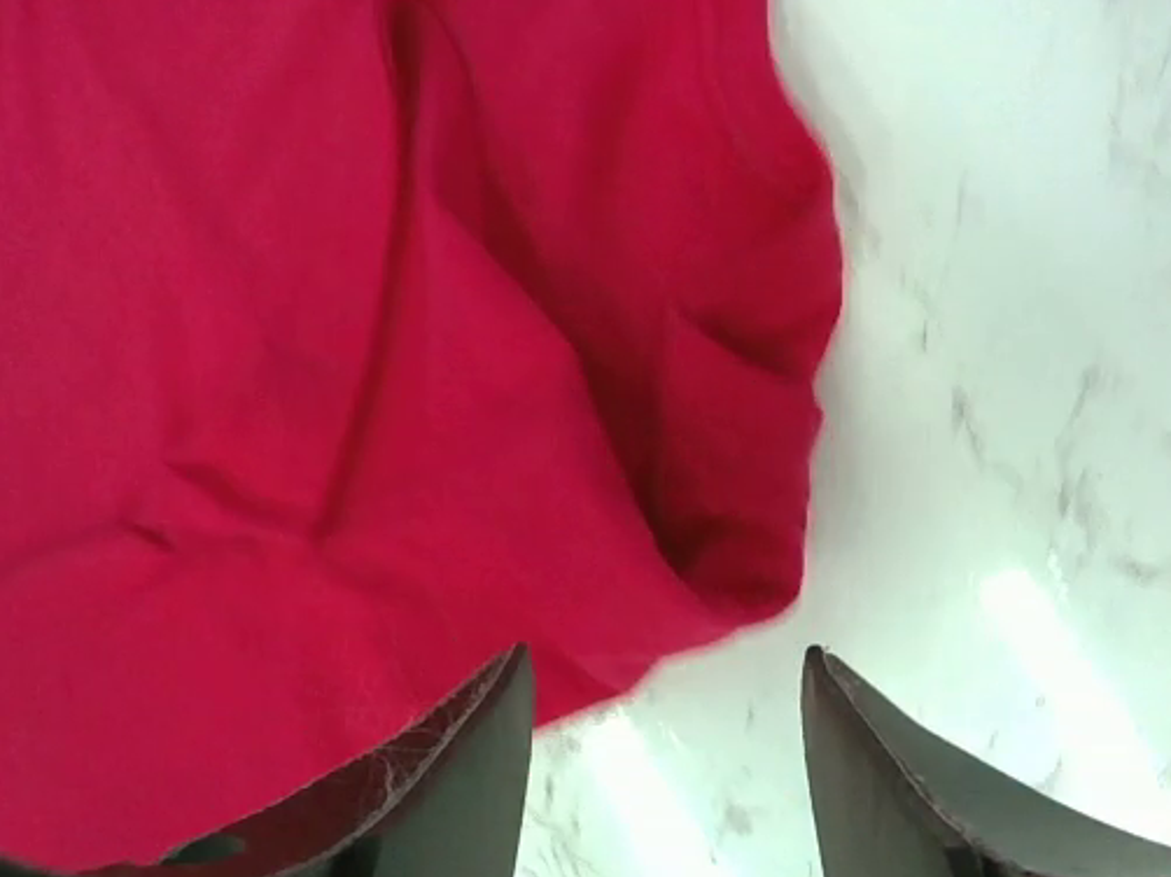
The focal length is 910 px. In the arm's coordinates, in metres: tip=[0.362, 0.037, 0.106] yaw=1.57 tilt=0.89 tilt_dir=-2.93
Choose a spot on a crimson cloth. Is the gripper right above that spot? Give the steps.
Crimson cloth: at (383, 327)
Where the gripper would land: (756, 628)
Gap right in the picture ≈ -0.110 m
Gap up in the picture ≈ 0.086 m
Picture right, in the arm's axes = (cos(yaw), sin(yaw)) = (cos(1.57), sin(1.57)) = (0.001, 1.000)
Picture up, in the arm's axes = (-sin(yaw), cos(yaw)) = (-1.000, 0.001)
Move = gap right · picture right + gap up · picture up = -0.110 · (0.001, 1.000) + 0.086 · (-1.000, 0.001) = (-0.086, -0.110) m
Goal = tip + move = (0.362, 0.037) + (-0.086, -0.110) = (0.276, -0.073) m
Length of the move = √((-0.086)² + (-0.110)²) = 0.140 m
Lined up (within 0.02 m)? 0.140 ≥ 0.02, so no
